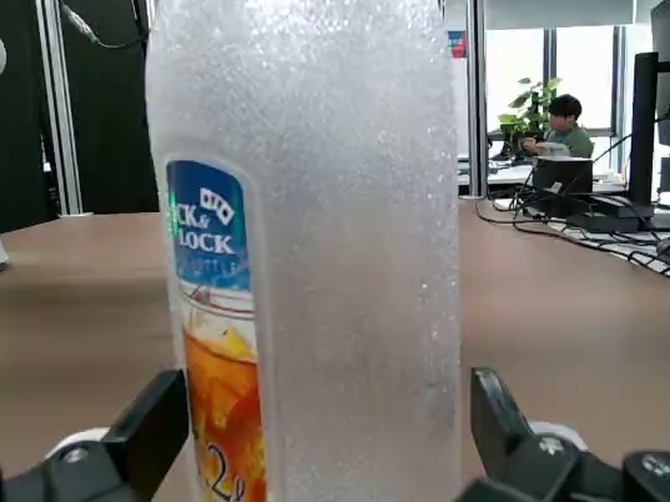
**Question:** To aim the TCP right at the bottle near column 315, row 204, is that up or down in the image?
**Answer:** Up.

